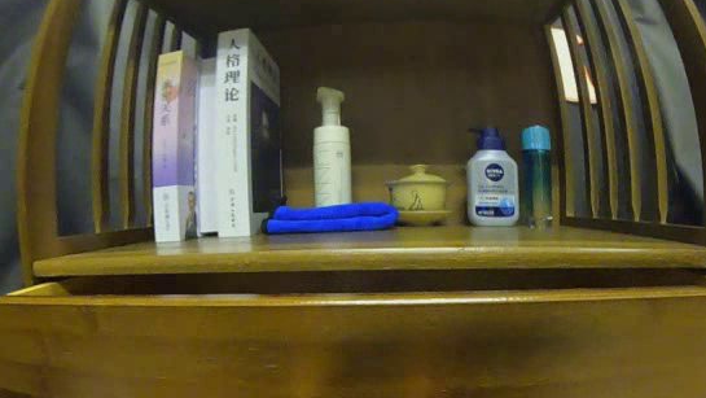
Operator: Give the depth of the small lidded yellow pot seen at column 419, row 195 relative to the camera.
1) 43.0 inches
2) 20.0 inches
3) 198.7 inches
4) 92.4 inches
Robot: 2)
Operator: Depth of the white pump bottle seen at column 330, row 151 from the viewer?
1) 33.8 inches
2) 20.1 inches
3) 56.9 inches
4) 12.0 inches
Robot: 2)
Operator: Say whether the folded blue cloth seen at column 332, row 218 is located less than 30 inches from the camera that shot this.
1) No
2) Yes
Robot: 2)
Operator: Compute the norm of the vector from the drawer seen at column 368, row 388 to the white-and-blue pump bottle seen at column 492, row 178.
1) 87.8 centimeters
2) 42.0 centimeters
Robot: 2)
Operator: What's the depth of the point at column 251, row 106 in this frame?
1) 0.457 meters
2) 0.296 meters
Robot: 1)
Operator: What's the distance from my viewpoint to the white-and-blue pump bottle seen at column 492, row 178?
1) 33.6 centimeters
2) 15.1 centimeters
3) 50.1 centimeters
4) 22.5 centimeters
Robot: 3)
